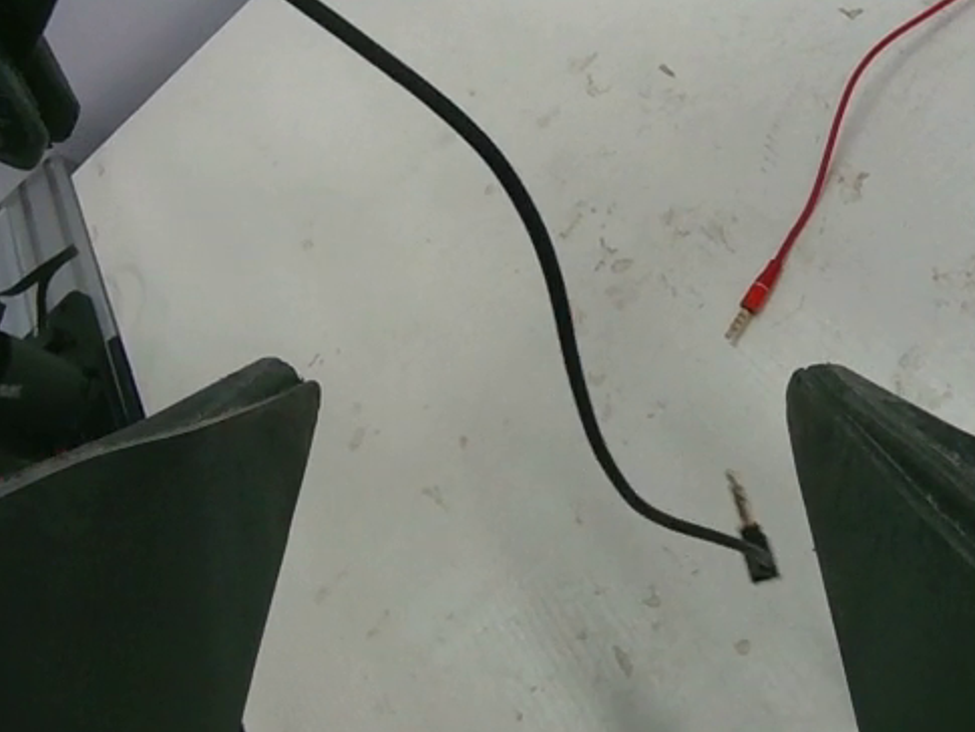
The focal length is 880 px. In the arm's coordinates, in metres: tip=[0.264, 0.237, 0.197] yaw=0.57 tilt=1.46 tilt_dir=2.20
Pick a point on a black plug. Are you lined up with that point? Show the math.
Black plug: at (762, 566)
Where the gripper would land if lowered straight down: (817, 604)
Error right in the image ~ -0.017 m
Error up in the image ~ 0.014 m
Image right, in the arm's axes = (cos(yaw), sin(yaw)) = (cos(0.57), sin(0.57)) = (0.842, 0.540)
Image up, in the arm's axes = (-sin(yaw), cos(yaw)) = (-0.540, 0.842)
Move = error right * image right + error up * image up = -0.017 * (0.842, 0.540) + 0.014 * (-0.540, 0.842) = (-0.022, 0.003) m
New position = tip + move = (0.264, 0.237) + (-0.022, 0.003) = (0.242, 0.240) m
Length of the move = sqrt((-0.022)**2 + 0.003**2) = 0.022 m
Lined up (within 0.02 m)? 0.022 >= 0.02, so no
